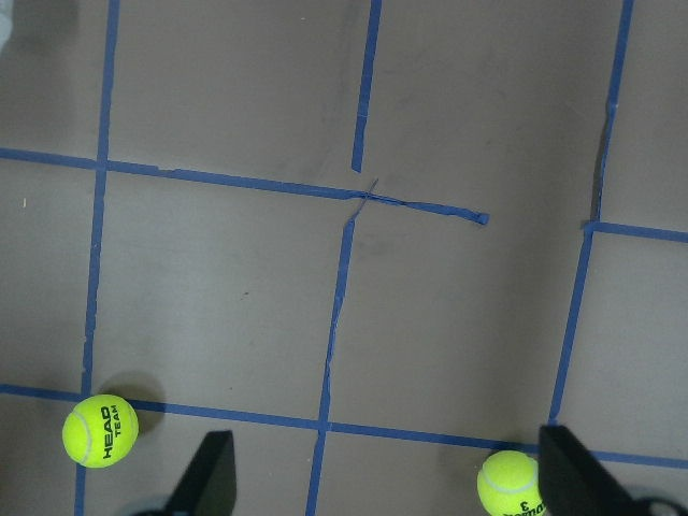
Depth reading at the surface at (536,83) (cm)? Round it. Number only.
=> 48
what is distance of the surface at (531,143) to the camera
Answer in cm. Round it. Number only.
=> 48
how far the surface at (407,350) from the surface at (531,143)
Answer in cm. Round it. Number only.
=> 24
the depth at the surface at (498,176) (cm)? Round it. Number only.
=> 49
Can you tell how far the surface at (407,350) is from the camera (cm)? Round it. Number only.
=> 51
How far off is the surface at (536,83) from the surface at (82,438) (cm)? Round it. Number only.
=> 54
